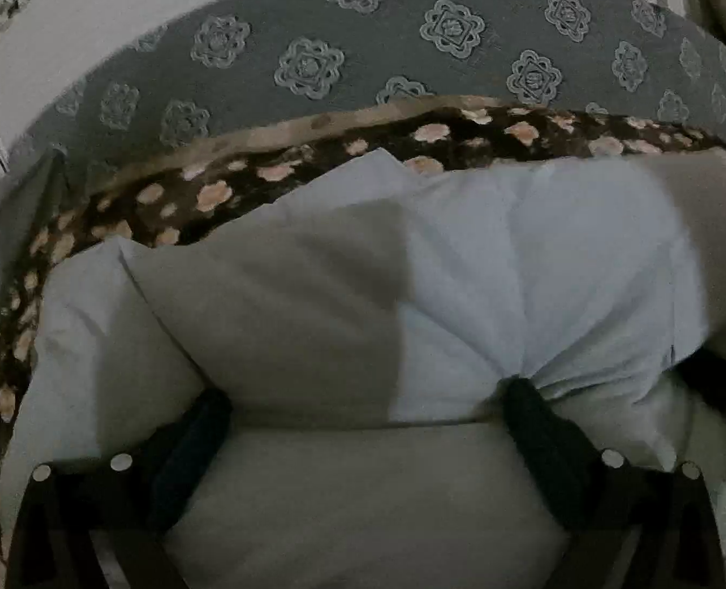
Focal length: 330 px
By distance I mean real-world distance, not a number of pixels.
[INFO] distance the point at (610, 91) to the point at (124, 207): 642 mm.
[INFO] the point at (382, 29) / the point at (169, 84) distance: 277 mm.
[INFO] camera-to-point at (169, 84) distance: 317 mm.
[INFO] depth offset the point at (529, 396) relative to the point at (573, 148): -169 mm.
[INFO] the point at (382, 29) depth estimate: 299 mm.
